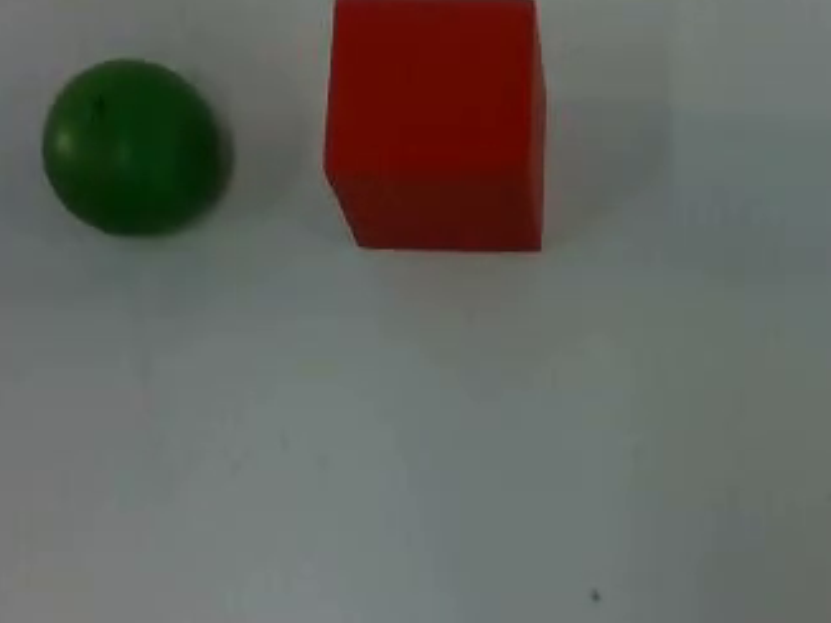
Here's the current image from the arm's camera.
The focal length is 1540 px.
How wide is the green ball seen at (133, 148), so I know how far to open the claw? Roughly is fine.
4 centimetres
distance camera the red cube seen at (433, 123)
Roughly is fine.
36 centimetres
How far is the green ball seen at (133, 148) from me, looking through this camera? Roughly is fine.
38 centimetres
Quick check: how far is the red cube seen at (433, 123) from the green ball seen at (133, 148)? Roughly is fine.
8 centimetres
